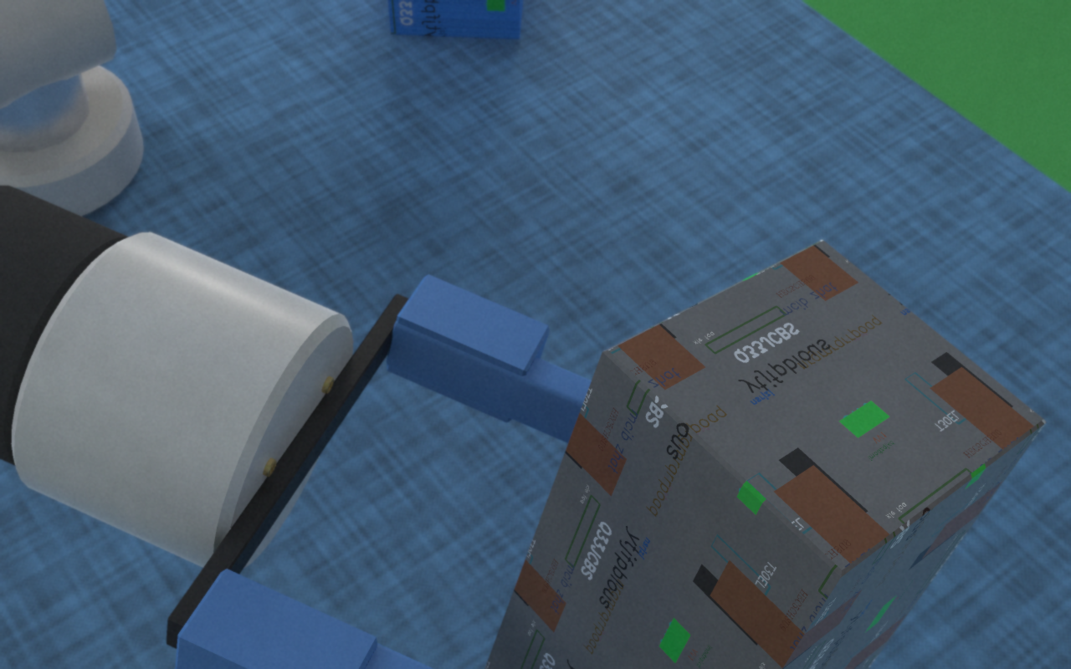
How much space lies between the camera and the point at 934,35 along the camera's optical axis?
75.42 inches

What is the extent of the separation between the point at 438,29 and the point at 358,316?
0.211 metres

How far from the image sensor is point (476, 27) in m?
0.797

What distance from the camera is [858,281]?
336 mm

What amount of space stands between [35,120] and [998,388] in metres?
0.512

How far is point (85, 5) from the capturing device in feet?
2.127

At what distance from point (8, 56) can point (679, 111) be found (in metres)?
0.342

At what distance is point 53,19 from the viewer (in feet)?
2.106

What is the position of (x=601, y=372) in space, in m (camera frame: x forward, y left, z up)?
(0.302, -0.014, -0.008)

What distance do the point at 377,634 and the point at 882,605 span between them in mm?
282

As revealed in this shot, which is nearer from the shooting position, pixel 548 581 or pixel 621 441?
pixel 621 441

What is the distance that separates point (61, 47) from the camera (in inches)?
25.60

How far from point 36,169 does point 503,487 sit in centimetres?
28.1

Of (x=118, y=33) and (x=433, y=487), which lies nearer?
(x=433, y=487)

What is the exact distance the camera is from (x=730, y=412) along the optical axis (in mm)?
294

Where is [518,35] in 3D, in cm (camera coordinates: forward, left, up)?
(80.0, 1.0, 17.0)

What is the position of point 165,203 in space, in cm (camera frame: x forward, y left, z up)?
(71.8, 18.9, 6.7)

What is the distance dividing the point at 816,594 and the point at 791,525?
0.58 inches

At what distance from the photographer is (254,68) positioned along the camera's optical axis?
785mm

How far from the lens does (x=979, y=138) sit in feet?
2.469

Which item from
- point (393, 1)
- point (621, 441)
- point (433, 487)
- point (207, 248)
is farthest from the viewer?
point (393, 1)

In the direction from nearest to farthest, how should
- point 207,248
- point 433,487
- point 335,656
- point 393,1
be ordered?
point 335,656 → point 433,487 → point 207,248 → point 393,1
